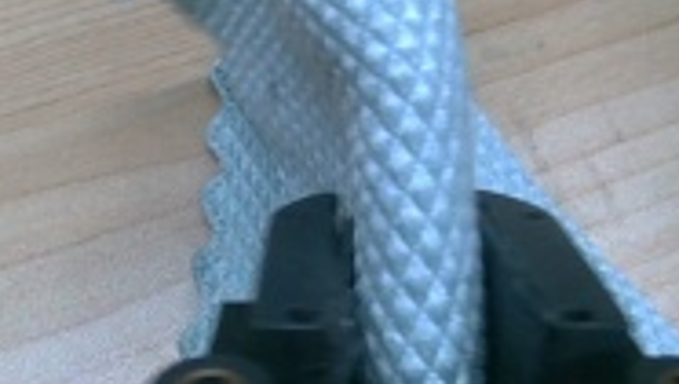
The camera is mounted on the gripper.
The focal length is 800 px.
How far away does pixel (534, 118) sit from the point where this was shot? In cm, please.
14.6 centimeters

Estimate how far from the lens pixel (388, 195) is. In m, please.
0.088 meters

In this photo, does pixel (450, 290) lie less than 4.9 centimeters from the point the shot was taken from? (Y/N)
N

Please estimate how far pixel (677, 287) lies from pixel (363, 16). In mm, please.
78 millimeters

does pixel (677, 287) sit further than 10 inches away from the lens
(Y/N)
N

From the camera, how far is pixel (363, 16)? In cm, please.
9.0 centimeters

